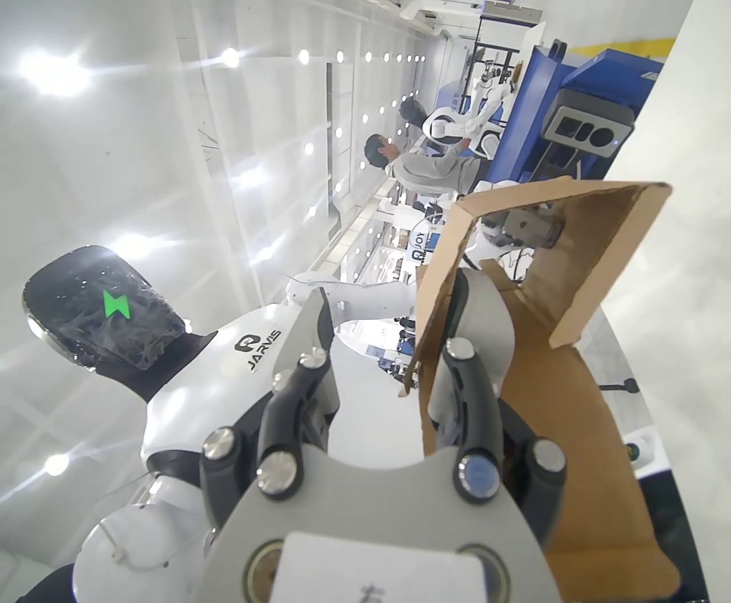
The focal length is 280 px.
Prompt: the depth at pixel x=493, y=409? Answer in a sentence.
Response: It's 2.8 inches away.

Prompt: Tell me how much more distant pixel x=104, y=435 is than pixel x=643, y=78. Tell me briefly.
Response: Looks like 85.8 inches.

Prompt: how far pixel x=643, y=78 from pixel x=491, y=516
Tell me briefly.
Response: ~38.0 inches

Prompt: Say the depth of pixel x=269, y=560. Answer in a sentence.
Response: That's 1.9 inches.

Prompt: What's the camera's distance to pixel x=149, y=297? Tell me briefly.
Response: Roughly 17.0 inches.

